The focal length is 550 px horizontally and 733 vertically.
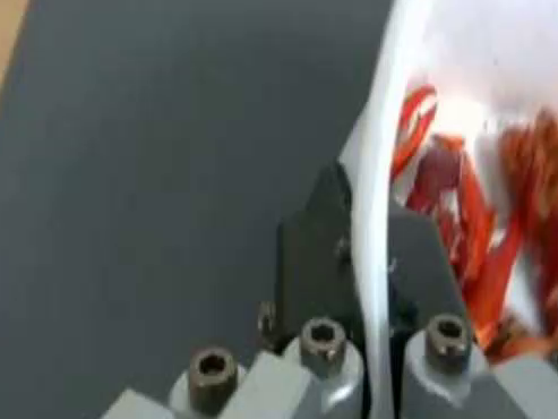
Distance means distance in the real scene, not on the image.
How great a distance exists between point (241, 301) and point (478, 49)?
0.379 feet

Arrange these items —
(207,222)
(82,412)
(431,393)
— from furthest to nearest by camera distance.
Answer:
(207,222) → (82,412) → (431,393)

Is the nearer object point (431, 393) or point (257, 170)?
point (431, 393)

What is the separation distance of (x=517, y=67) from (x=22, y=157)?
0.19 metres

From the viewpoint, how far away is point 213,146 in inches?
9.09

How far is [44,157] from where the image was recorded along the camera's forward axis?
209 mm

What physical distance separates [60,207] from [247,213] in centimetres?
7.0

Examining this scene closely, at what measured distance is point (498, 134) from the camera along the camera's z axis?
0.744 ft

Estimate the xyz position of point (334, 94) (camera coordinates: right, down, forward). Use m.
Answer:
(0.026, -0.040, 0.258)

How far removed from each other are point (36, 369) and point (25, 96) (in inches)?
3.18

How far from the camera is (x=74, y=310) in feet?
0.64

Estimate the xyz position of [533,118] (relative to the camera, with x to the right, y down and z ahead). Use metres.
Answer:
(0.106, -0.029, 0.227)

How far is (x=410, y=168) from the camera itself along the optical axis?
0.21m

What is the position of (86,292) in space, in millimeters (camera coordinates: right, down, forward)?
(-68, 22, 197)

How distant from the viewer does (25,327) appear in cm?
18.8

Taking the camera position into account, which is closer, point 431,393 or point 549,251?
point 431,393

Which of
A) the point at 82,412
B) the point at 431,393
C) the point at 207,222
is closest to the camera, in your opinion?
the point at 431,393

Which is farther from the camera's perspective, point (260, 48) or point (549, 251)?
point (260, 48)

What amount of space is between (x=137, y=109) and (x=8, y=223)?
5.9cm

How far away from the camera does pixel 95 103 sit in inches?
8.76

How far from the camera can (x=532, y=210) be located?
212mm

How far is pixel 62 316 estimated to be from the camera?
192mm

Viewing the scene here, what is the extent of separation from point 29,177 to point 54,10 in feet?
0.19
